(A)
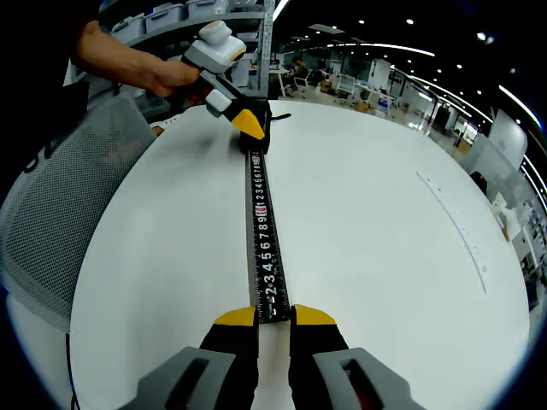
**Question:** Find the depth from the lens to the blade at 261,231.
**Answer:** 162mm

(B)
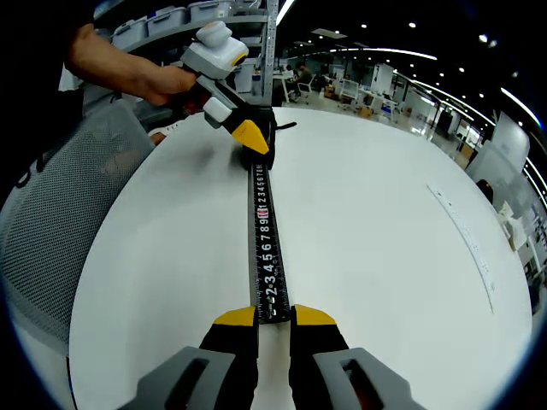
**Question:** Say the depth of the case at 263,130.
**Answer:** 218mm

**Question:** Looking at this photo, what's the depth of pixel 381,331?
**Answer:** 115mm

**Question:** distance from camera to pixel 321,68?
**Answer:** 3829mm

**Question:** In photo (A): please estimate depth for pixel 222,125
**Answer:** 357mm

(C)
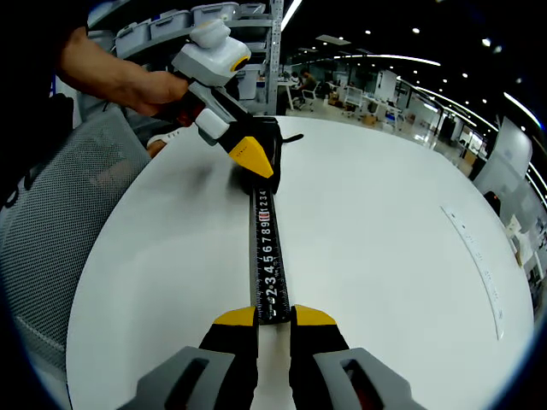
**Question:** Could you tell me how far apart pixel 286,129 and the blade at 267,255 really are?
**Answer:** 380mm

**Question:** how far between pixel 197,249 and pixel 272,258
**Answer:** 77mm

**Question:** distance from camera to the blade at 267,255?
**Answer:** 143mm

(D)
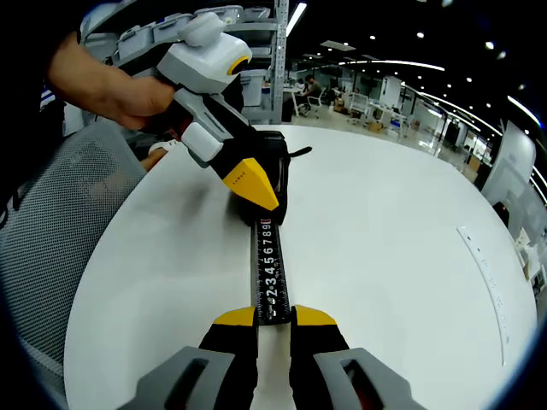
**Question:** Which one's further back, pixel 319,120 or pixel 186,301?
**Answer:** pixel 319,120

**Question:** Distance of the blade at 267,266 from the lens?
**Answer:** 136mm

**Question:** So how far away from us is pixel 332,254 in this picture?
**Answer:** 173mm

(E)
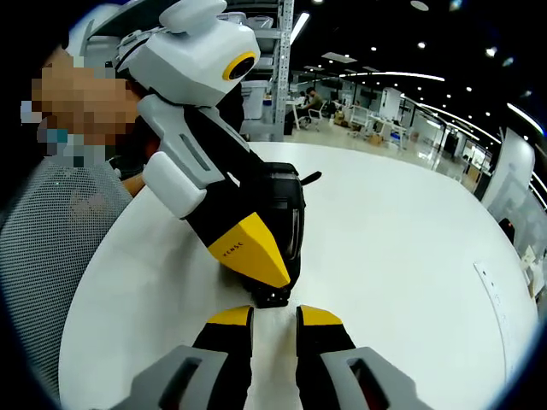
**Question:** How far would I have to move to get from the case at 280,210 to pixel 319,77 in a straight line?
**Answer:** 6355mm

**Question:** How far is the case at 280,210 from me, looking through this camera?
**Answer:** 108mm

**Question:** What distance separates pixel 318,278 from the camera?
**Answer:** 159mm

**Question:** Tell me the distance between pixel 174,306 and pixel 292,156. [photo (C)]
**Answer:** 286mm

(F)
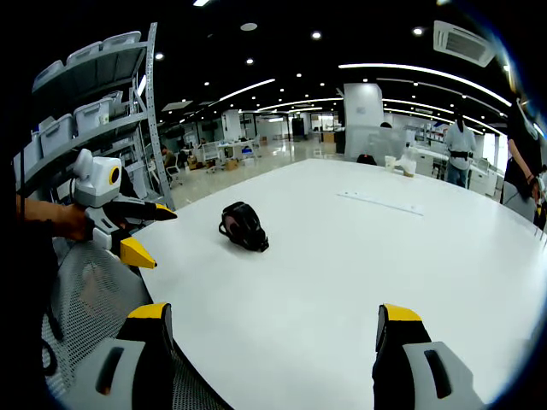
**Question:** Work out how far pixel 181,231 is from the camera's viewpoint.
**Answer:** 459mm

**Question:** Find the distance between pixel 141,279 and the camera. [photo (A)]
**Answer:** 128mm

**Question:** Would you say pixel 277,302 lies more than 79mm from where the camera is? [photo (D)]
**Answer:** yes

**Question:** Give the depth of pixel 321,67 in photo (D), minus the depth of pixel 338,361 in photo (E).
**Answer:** 3818mm

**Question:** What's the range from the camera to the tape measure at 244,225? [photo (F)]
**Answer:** 339mm

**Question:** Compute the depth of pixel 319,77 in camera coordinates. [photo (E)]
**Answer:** 4387mm

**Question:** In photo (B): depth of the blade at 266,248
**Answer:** 150mm

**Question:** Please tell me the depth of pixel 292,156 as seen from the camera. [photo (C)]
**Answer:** 309mm

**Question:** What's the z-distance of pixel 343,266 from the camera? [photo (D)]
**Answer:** 163mm

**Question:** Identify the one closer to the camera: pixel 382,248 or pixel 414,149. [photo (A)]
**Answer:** pixel 382,248

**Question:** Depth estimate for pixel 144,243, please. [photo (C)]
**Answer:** 160mm

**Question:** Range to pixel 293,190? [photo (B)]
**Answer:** 229mm

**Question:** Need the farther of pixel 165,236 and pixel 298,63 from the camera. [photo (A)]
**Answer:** pixel 298,63

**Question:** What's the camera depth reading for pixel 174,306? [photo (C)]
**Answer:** 121mm

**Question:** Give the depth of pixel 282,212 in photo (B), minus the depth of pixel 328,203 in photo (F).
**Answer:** -310mm

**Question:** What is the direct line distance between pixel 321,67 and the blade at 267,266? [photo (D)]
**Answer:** 5985mm

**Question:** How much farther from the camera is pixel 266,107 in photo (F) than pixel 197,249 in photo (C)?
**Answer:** 4724mm

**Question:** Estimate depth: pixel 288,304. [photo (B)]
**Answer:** 115mm

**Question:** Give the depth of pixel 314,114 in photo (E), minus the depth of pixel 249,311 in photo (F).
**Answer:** 3726mm

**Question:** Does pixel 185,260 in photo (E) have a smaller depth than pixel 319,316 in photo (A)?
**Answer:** no

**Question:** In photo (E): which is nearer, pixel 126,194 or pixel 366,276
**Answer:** pixel 366,276

